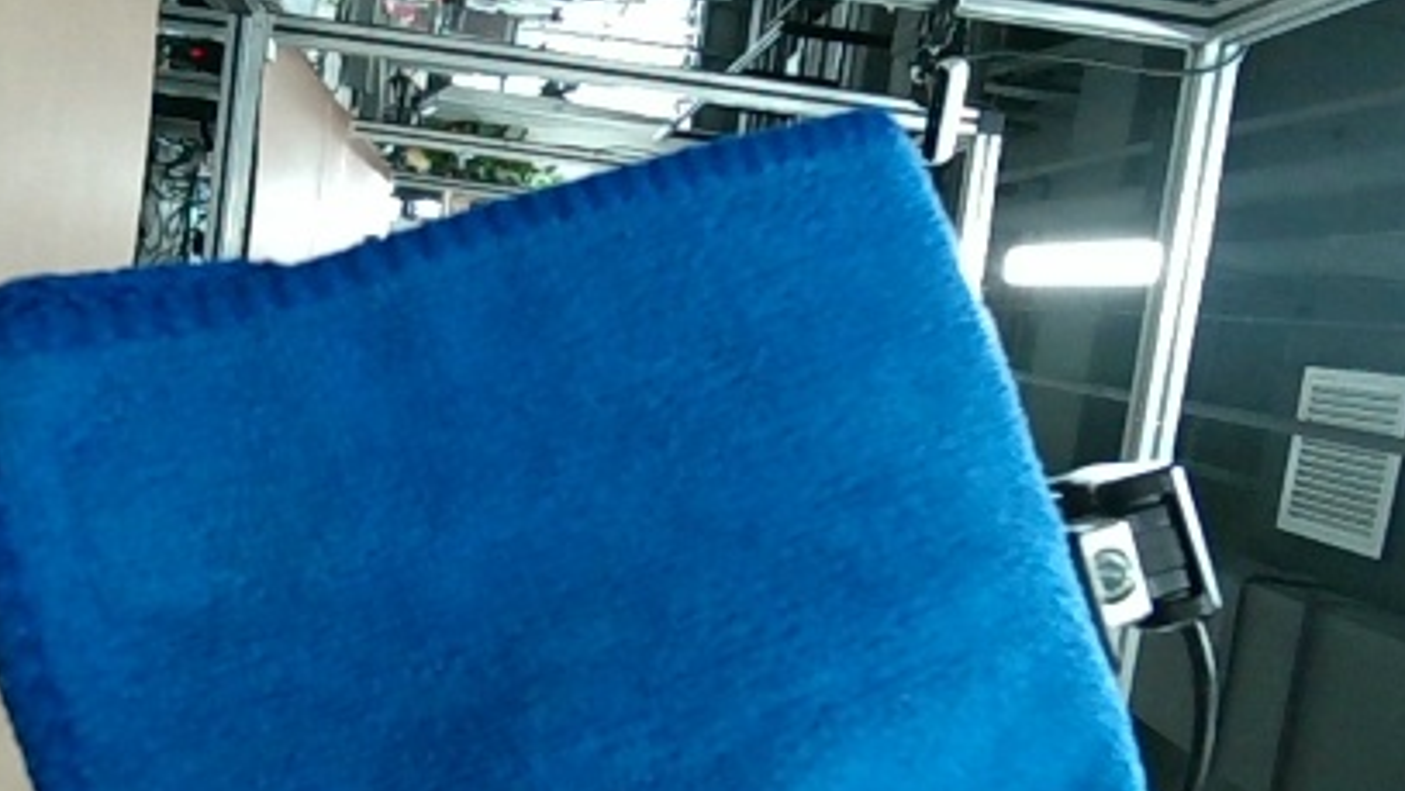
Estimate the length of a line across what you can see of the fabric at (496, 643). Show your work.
True span ~ 13.4 cm
Edge pixels: (41, 790), (1036, 469)
Span in the image = sqrt((1036 - 41)**2 + (790 - 469)**2) = 1045 px
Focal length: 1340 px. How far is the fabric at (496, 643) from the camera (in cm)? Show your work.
Depth = focal length * true span / span in the image = 1340 * 13.4 / 1045 = 17.2 cm
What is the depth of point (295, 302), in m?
0.164
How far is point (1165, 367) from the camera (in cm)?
141.6
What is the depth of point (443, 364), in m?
0.170
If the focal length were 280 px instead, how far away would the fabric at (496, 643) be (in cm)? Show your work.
Depth = focal length * true span / span in the image = 280 * 13.4 / 1045 = 3.6 cm
